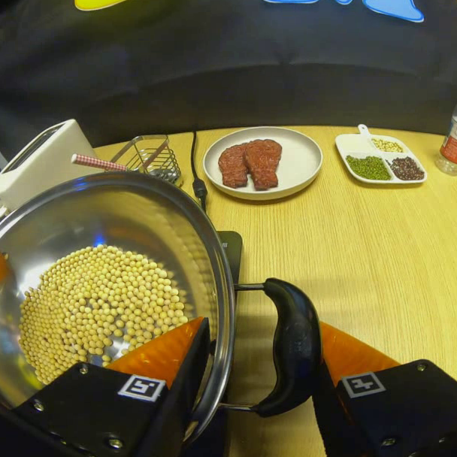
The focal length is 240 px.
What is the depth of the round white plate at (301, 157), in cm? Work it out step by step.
Real span ≈ 20.7 cm
Edges: (203, 163), (321, 163)
Span in the image = 321 − 203 = 118 px
Distance = focal length × real span / span in the image = 240 × 20.7 / 118 = 42.1 cm
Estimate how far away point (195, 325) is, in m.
0.123
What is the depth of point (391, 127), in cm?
47.4
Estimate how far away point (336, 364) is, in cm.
8.0
